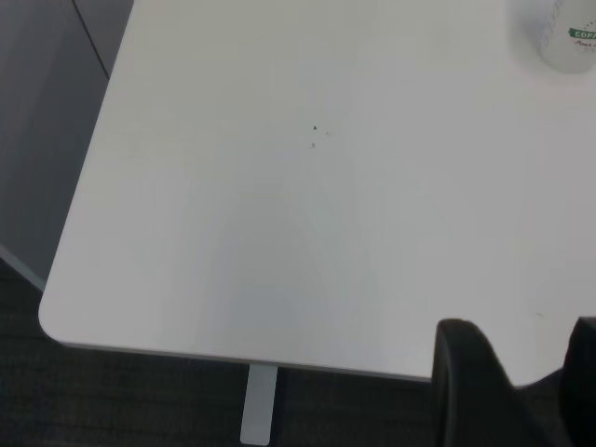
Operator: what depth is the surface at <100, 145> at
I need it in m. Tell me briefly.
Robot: Depth: 0.56 m.
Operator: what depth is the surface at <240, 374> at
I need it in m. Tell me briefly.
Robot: Depth: 1.34 m.
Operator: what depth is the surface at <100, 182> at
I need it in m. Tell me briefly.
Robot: Depth: 0.55 m.
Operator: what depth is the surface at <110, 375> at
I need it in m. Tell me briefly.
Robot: Depth: 1.35 m.
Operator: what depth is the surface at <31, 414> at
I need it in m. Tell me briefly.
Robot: Depth: 1.31 m.
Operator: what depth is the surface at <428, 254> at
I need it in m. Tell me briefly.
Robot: Depth: 0.51 m.
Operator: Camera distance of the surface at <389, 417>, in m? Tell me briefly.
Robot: Looks like 1.29 m.
